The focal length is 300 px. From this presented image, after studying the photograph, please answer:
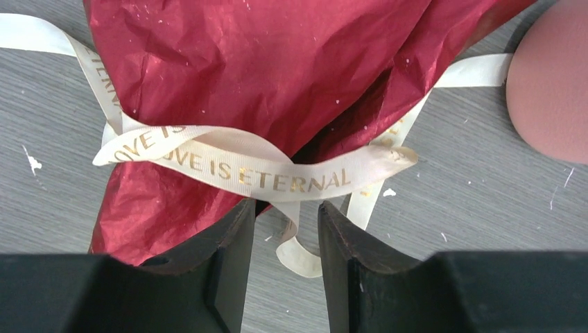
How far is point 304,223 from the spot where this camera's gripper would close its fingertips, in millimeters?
102

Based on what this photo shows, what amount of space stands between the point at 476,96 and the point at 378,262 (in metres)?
0.216

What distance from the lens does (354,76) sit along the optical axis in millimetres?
176

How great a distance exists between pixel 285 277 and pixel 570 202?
0.827ft

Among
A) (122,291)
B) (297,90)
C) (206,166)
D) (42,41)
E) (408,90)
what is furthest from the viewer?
(42,41)

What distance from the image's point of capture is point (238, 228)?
4.03 inches

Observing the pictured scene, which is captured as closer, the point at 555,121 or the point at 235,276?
the point at 235,276

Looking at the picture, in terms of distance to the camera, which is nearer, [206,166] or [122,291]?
[122,291]

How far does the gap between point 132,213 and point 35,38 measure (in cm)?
14.6

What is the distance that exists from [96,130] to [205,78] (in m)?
0.108

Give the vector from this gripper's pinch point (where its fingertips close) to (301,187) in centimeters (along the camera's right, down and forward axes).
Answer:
(0.9, -0.9, 0.2)

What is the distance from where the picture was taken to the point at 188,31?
0.173 metres

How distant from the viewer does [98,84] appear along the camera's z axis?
189mm

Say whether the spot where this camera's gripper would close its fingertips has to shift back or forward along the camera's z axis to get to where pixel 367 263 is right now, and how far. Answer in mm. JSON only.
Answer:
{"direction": "back", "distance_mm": 79}

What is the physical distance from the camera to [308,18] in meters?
0.177

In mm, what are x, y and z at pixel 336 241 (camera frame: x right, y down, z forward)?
(14, 22, 92)

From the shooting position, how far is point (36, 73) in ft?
0.703

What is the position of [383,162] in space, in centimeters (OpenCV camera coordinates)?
(5.4, -0.4, 17.5)

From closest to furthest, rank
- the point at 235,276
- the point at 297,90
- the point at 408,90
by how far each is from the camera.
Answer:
1. the point at 235,276
2. the point at 408,90
3. the point at 297,90

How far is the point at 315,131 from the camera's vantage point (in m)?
0.176

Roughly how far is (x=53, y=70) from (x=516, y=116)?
33.8 centimetres

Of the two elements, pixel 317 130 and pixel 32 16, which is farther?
pixel 32 16

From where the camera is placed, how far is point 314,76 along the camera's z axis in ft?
0.602

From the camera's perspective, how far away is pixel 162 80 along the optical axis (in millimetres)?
167

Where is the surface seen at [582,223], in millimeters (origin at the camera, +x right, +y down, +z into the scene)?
(254, 46, 258)

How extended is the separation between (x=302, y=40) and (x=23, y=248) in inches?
10.78

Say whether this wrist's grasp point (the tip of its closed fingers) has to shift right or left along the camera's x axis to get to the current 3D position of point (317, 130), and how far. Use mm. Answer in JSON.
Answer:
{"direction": "right", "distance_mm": 19}
